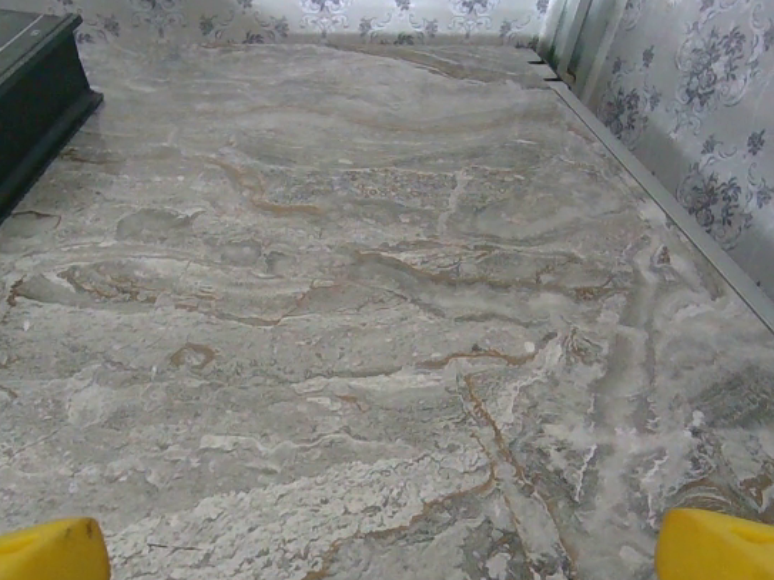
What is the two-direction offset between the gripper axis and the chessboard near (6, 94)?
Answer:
Left: 15.4 centimetres / up: 6.3 centimetres.
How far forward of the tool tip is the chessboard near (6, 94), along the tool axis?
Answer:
18.0 centimetres.
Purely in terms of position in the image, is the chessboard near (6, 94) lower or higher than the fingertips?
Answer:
Higher.
